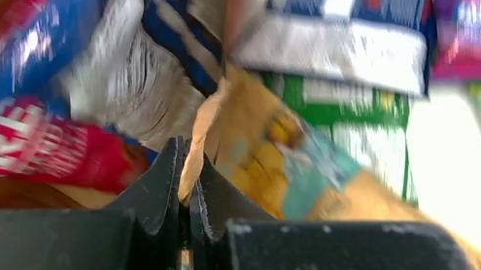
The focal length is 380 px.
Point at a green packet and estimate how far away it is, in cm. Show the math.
Pixel: (365, 119)
Endpoints: (335, 143), (379, 89)
Size in pixels = √((379 - 335)² + (143 - 89)²) = 70 px
Real size ≈ 6.1 cm
Depth = focal length × real size / size in pixels = 380 × 6.1 / 70 = 33.1 cm
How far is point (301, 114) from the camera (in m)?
0.360
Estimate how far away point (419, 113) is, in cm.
34.7
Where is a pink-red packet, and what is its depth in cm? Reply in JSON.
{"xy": [16, 139], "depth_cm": 28.4}
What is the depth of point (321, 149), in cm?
33.4
